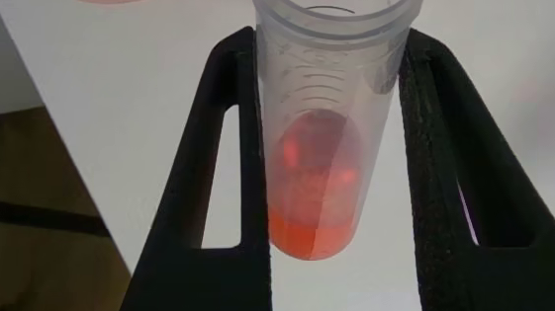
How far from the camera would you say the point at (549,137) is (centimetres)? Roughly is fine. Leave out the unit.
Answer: 27
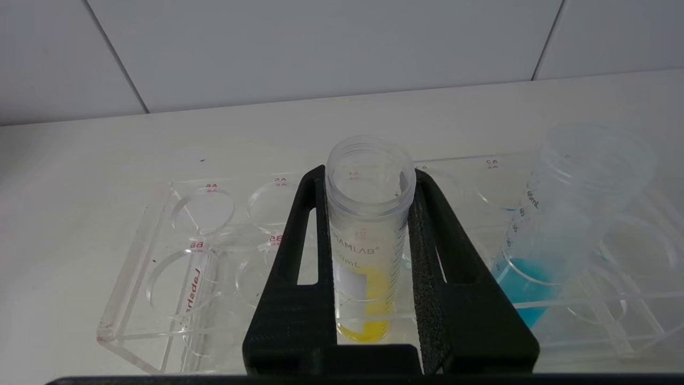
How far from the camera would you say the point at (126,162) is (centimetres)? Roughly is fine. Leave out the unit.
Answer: 31
